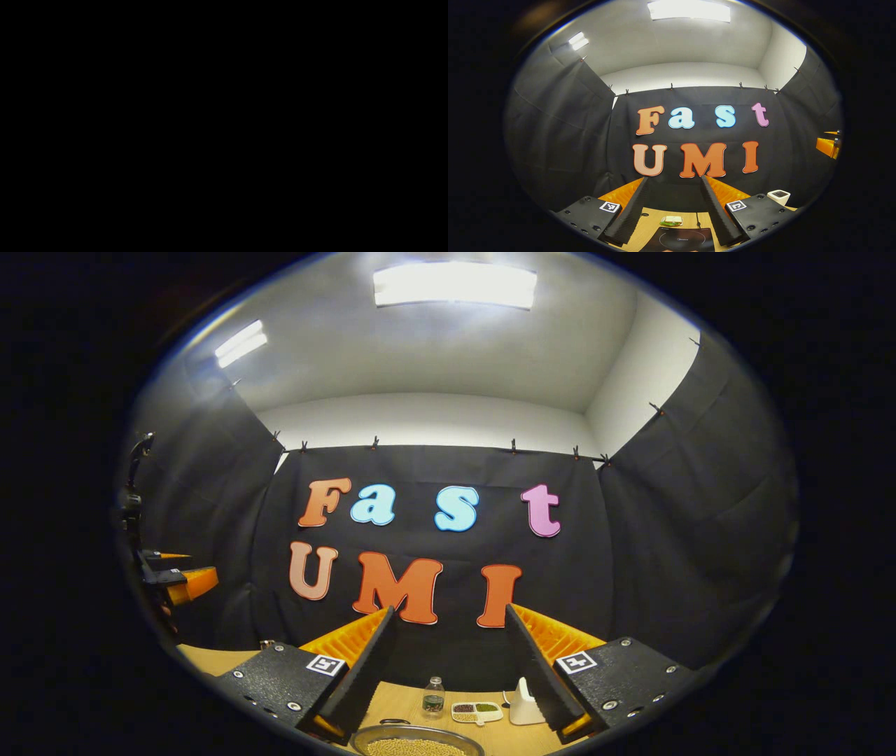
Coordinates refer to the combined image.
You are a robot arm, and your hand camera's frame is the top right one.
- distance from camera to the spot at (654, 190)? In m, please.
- Depth: 0.697 m.
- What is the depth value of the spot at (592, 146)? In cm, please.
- Somewhere near 69.7 cm.
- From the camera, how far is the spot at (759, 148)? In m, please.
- Around 0.633 m.
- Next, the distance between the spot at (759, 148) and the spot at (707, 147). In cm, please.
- Looks like 43.2 cm.
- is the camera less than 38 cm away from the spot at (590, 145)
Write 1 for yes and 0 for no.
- 0
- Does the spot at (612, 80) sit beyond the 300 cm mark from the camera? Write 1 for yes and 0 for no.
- 0
